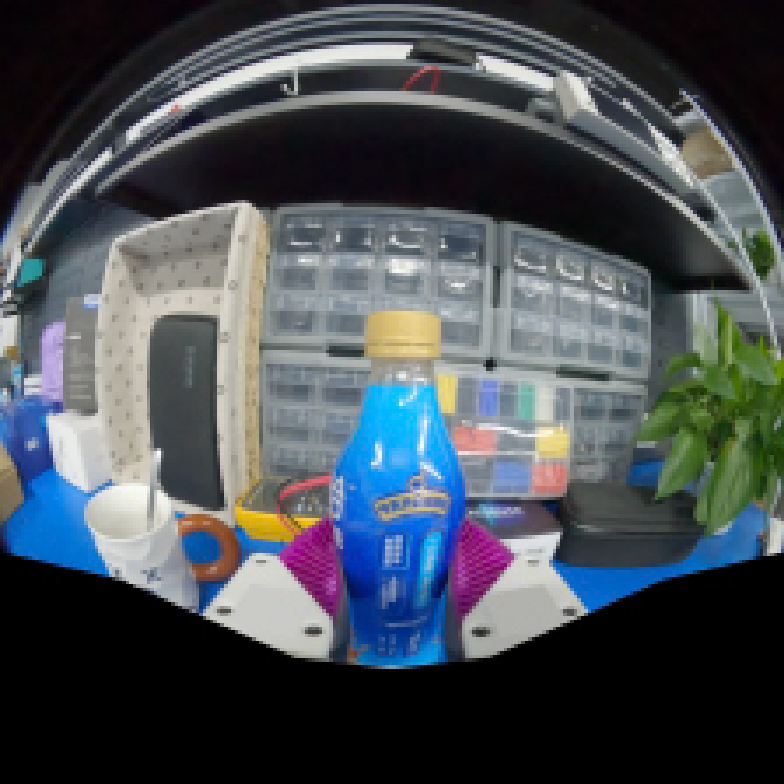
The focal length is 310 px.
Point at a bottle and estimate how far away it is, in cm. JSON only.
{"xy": [397, 484], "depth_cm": 9.4}
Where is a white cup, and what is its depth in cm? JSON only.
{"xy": [169, 565], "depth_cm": 13.2}
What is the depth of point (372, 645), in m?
0.107
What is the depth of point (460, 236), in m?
0.333
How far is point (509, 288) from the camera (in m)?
0.341
